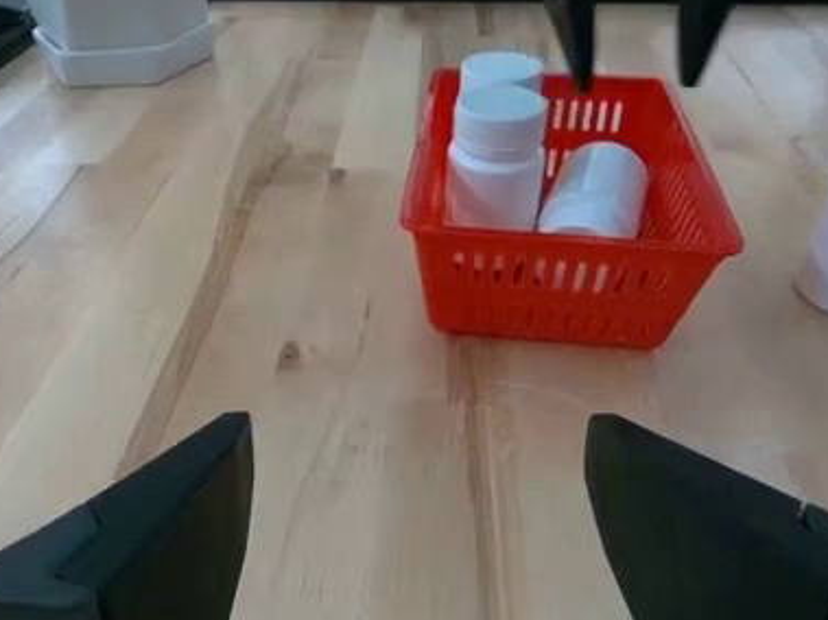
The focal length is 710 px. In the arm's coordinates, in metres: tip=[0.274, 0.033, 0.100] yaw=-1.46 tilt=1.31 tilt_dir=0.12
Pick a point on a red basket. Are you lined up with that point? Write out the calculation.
Red basket: at (518, 284)
Going straight down, the gripper lands: below the picture
Offset right in the picture ≈ 0.044 m
Offset up in the picture ≈ 0.136 m
Picture right, in the arm's axes = (cos(yaw), sin(yaw)) = (cos(-1.46), sin(-1.46)) = (0.111, -0.994)
Picture up, in the arm's axes = (-sin(yaw), cos(yaw)) = (0.994, 0.111)
Move = offset right × picture right + offset up × picture up = 0.044 × (0.111, -0.994) + 0.136 × (0.994, 0.111) = (0.140, -0.029) m
Goal = tip + move = (0.274, 0.033) + (0.140, -0.029) = (0.414, 0.004) m
Length of the move = √(0.140² + (-0.029)²) = 0.143 m
Lined up (within 0.02 m)? 0.143 ≥ 0.02, so no
